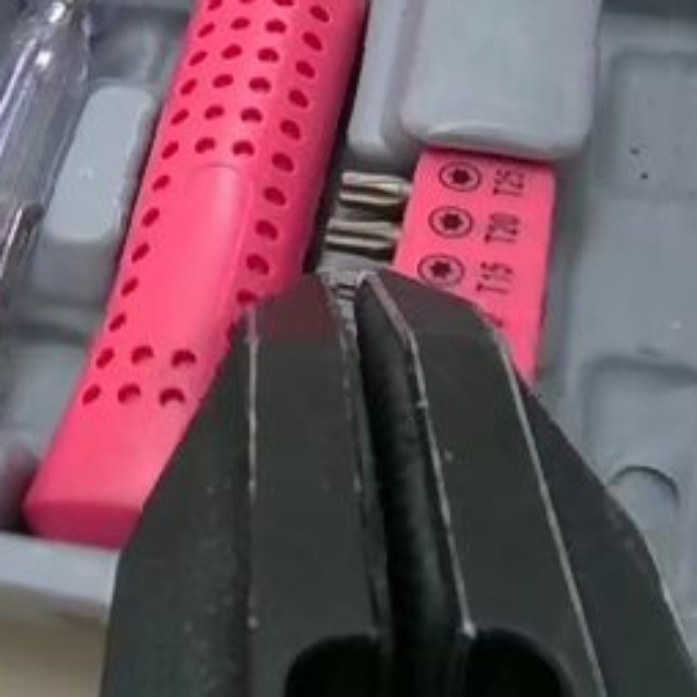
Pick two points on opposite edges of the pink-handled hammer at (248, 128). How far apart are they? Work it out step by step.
Real size ≈ 2.1 cm
Edge pixels: (165, 100), (328, 156)
Size in pixels = √((328 - 165)² + (156 - 100)²) = 172 px
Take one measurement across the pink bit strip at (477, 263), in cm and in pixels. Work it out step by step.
Real size ≈ 1.6 cm
Edge pixels: (393, 255), (546, 271)
Size in pixels = √((546 - 393)² + (271 - 255)²) = 154 px
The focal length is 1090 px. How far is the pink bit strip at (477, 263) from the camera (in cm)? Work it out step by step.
Depth = focal length · real size / size in pixels = 1090 · 1.6 / 154 = 11.3 cm
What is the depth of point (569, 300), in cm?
12.6
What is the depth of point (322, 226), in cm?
12.8
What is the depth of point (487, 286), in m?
0.113
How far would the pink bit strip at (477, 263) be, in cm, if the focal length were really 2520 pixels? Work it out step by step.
Depth = focal length · real size / size in pixels = 2520 · 1.6 / 154 = 26.2 cm
